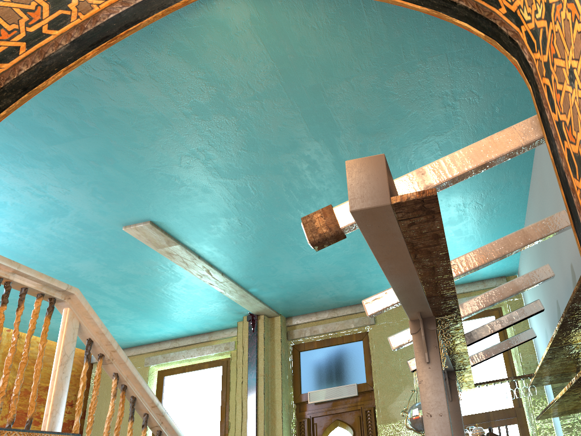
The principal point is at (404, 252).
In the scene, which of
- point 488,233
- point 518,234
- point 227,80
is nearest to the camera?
point 518,234

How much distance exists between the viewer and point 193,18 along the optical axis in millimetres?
3408

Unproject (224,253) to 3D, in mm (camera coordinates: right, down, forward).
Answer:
(-2502, 11, 6621)

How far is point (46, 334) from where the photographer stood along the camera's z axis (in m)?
3.71

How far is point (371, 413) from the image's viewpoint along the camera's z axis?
28.0 ft

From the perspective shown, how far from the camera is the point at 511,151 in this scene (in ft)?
8.03

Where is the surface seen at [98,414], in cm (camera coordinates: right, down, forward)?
(-585, 310, 924)

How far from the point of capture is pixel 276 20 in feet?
11.5

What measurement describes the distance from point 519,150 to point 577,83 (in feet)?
2.54

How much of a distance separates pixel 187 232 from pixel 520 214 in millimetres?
4401

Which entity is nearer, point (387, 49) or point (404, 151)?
point (387, 49)

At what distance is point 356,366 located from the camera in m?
8.98

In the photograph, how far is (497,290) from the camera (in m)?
4.65

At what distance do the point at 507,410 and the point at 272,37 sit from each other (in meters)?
6.86

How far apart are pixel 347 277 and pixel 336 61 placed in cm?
453

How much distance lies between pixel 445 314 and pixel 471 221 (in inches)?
138

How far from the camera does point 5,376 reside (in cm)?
332

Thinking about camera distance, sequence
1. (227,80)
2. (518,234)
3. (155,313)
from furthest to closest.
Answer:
(155,313)
(227,80)
(518,234)

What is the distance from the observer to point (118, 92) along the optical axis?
390 cm

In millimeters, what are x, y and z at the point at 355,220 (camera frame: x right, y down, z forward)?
(-223, -137, 2067)

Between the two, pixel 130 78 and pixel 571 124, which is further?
pixel 130 78

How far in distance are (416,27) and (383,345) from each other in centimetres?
620
